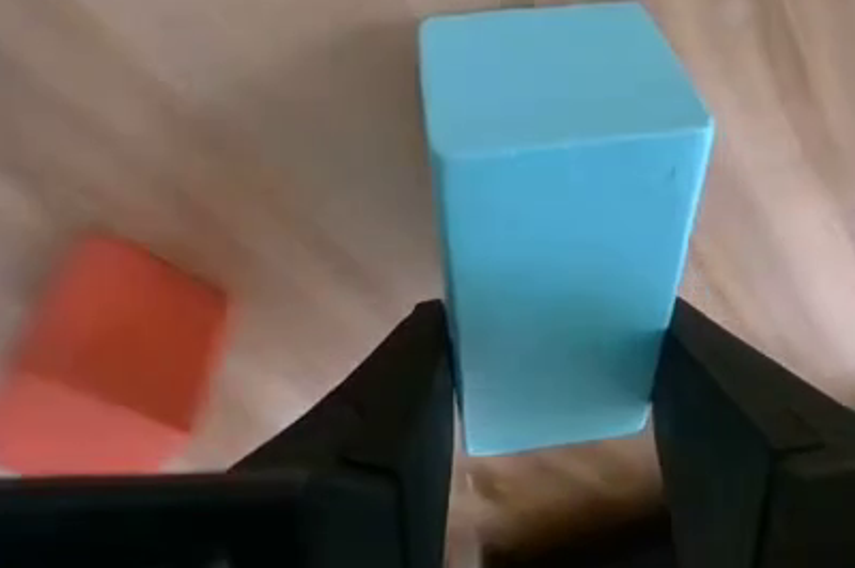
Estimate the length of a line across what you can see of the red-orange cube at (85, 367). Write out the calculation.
True size ~ 3.0 cm
Edges: (22, 334), (194, 424)
Size in pixels = sqrt((194 - 22)**2 + (424 - 334)**2) = 194 px
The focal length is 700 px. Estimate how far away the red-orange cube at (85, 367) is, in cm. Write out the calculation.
Distance = focal length * true size / size in pixels = 700 * 3.0 / 194 = 10.8 cm
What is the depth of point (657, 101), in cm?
7.6
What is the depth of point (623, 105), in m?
0.08
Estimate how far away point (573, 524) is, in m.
0.21
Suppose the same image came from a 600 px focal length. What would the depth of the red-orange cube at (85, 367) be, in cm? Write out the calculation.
Distance = focal length * true size / size in pixels = 600 * 3.0 / 194 = 9.3 cm
